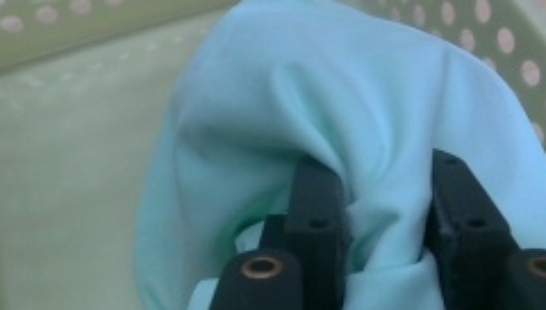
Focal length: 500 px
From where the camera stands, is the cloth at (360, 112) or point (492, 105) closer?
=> cloth at (360, 112)
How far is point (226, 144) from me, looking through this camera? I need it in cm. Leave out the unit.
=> 11
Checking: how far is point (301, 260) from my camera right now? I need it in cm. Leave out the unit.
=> 8
